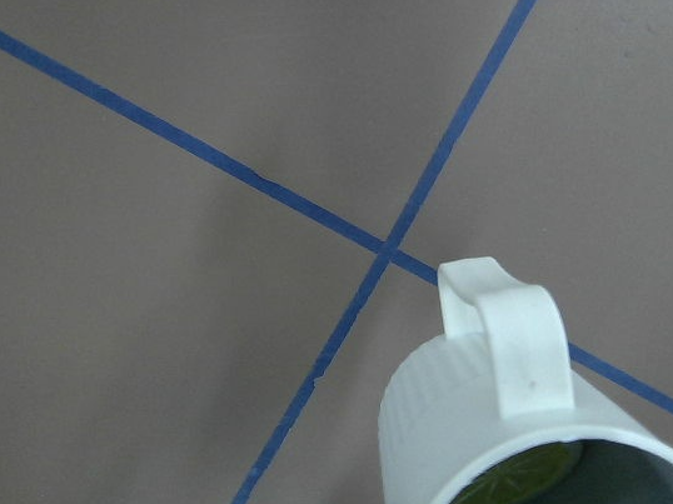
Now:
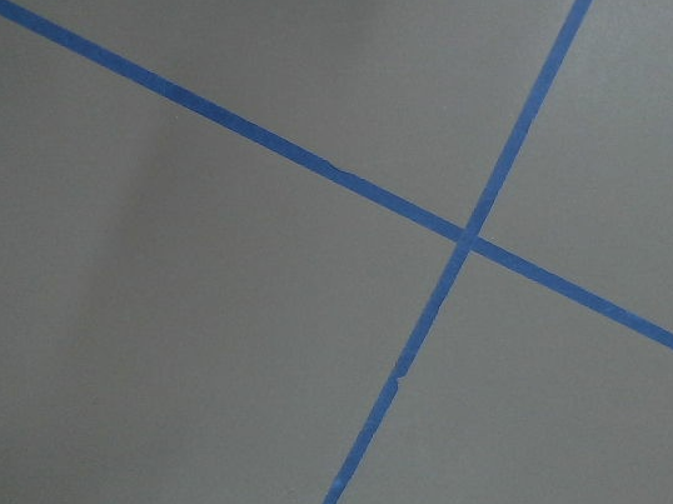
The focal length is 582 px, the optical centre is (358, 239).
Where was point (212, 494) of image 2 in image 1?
[135, 475]
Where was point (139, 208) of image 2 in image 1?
[67, 206]
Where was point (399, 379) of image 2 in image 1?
[316, 379]
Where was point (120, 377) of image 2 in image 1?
[49, 364]
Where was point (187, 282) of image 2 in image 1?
[113, 278]
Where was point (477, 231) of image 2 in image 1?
[397, 244]
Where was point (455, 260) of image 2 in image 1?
[375, 270]
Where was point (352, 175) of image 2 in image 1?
[276, 184]
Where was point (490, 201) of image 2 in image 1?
[411, 216]
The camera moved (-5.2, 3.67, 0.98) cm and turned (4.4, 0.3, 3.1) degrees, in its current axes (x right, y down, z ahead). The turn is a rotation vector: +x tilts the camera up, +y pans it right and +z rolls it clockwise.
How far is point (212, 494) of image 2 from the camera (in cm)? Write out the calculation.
Same point in image 1: (135, 475)
Lens distortion: small
Without the rotation = (135, 475) rotated by (-4.4, -0.3, -3.1) degrees = (138, 542)
Shift in x = 138 - 212 = -74 px
Pixels from centre = 138 - 358 = -220 px
Depth = (focal length × move right - pixels from centre × move ahead) / shift = (582 × (-5.2) - (-220) × 0.98) / (-74) = (-3026.4 - (-215.6)) / (-74) = -2810.8 / (-74) = 38.0 cm
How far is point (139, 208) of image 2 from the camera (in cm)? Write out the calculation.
Same point in image 1: (67, 206)
Lens distortion: small
Without the rotation = (67, 206) rotated by (-4.4, -0.3, -3.1) degrees = (63, 267)
Shift in x = 63 - 139 = -76 px
Pixels from centre = 63 - 358 = -295 px
Depth = (focal length × move right - pixels from centre × move ahead) / shift = (582 × (-5.2) - (-295) × 0.98) / (-76) = (-3026.4 - (-289.1)) / (-76) = -2737.3 / (-76) = 36.0 cm
